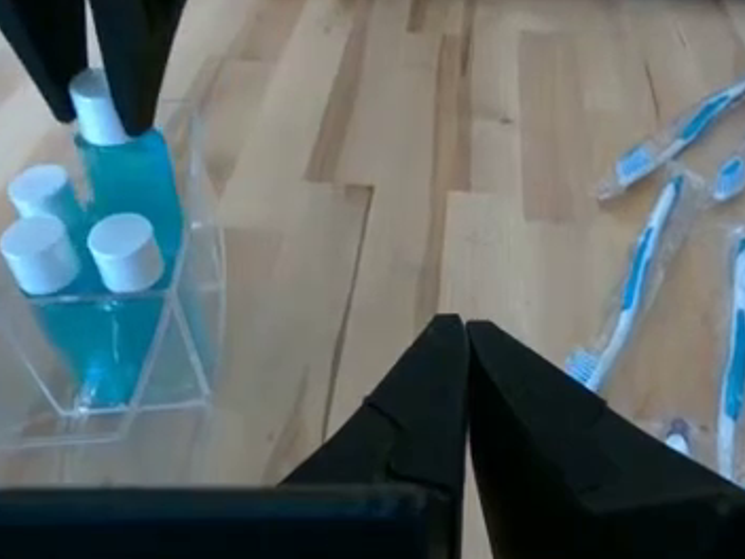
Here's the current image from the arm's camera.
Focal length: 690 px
**Question:** Can you estimate how wide the white cap at (125, 250) actually is? [millimeters] Tell me briefly.
**Answer:** Best guess: 20 mm.

